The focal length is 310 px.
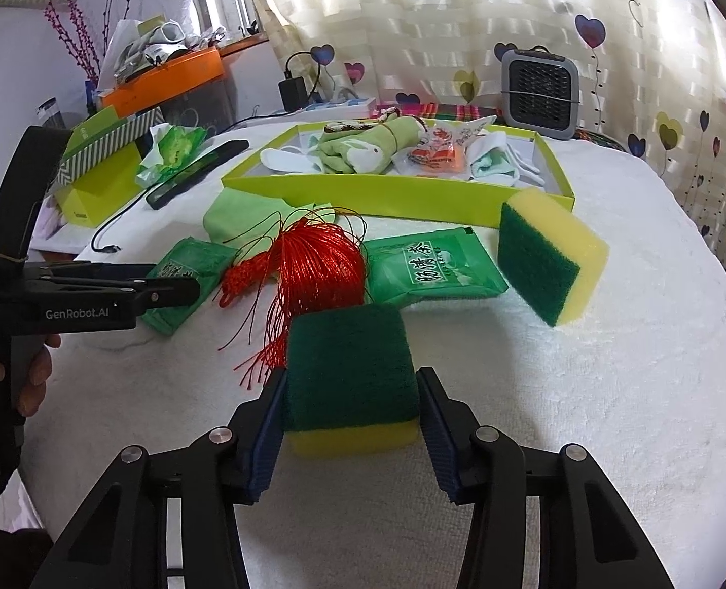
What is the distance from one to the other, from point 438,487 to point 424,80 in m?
0.61

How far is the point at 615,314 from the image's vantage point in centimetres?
13.7

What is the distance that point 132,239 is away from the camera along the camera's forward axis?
27.9 cm

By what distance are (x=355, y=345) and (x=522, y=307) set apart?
3.82 inches

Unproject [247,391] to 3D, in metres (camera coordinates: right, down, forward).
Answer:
(-0.055, 0.047, 0.137)

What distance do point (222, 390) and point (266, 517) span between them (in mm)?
67

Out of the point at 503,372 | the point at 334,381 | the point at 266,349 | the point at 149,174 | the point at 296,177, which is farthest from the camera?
the point at 149,174

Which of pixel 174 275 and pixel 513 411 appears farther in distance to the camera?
pixel 174 275

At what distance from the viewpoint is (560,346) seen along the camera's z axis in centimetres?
13.1

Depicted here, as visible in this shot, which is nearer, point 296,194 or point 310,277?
point 310,277

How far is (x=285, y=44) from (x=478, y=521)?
708 mm

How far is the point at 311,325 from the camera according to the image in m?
0.12

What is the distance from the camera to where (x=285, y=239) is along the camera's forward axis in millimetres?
139

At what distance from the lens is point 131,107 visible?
1.394 feet

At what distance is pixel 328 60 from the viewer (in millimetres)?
471

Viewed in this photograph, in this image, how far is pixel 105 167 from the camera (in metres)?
0.35

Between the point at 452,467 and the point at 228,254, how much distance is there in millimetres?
192

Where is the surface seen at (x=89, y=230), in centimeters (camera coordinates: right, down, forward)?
(-47.1, -11.2, 37.5)

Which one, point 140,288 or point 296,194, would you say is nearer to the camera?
point 140,288

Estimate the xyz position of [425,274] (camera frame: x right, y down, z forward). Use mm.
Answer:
(33, -11, 162)

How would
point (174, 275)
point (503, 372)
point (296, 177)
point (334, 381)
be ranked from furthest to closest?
point (296, 177), point (174, 275), point (503, 372), point (334, 381)

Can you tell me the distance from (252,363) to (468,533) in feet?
0.41

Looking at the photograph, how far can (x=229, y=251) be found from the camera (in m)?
0.20
